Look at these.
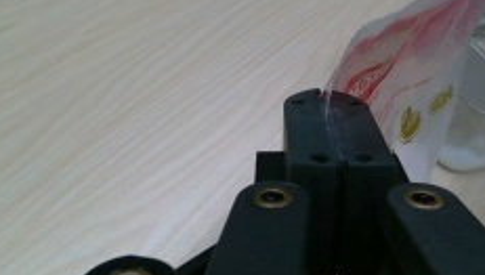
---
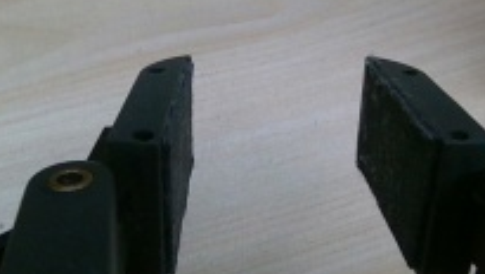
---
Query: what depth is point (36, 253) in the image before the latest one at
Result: 290 millimetres
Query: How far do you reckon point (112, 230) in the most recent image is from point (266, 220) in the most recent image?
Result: 85 millimetres
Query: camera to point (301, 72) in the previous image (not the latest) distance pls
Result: 390 millimetres
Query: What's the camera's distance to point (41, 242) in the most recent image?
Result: 63 millimetres
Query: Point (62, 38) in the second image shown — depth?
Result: 167 millimetres
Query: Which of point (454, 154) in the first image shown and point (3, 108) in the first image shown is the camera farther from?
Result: Point (3, 108) in the first image shown
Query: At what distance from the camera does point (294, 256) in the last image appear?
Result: 144 millimetres
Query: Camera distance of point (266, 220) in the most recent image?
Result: 148 millimetres
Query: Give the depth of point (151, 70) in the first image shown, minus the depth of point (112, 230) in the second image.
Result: 324 millimetres
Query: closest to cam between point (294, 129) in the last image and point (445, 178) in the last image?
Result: Point (445, 178) in the last image
